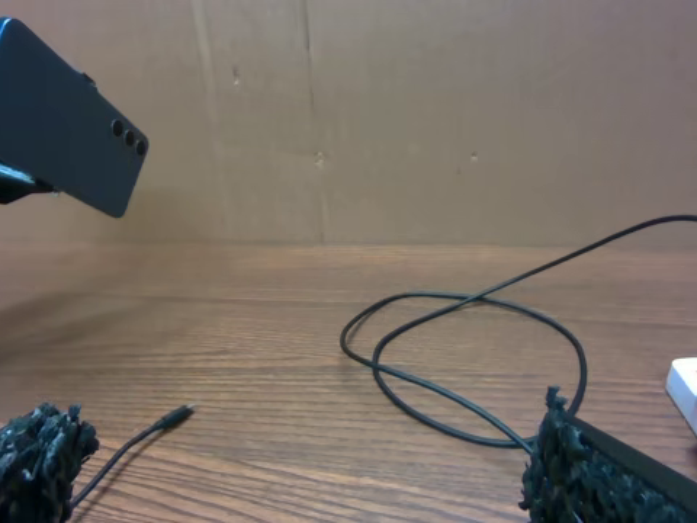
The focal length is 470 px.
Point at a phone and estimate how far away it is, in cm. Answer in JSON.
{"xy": [34, 116], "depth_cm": 29.4}
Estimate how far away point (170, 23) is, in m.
0.596
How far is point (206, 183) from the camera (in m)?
0.674
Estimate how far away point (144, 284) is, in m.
0.600
